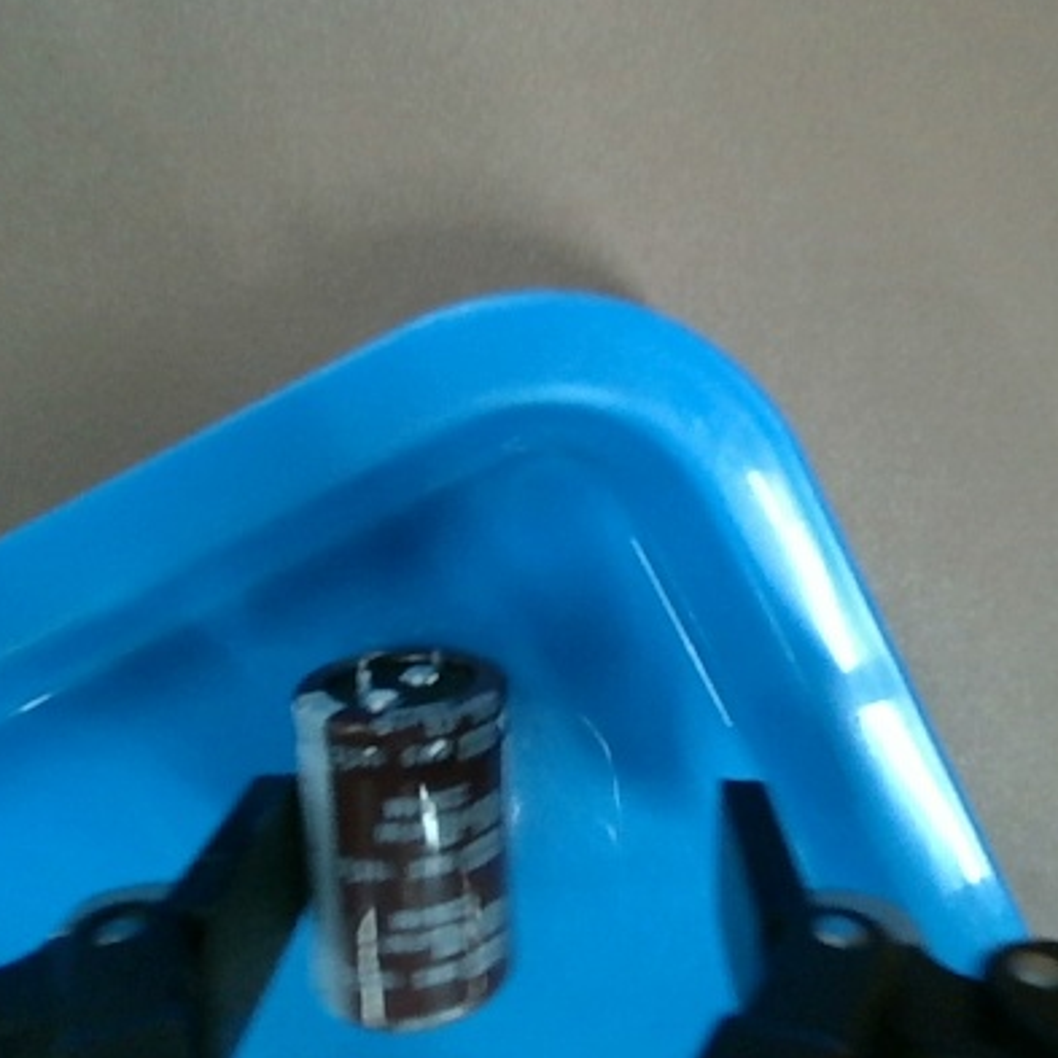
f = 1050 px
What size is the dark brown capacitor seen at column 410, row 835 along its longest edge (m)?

Approximately 0.05 m

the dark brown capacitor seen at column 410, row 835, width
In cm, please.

Approximately 3 cm

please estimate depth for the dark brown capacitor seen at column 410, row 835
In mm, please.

Approximately 137 mm

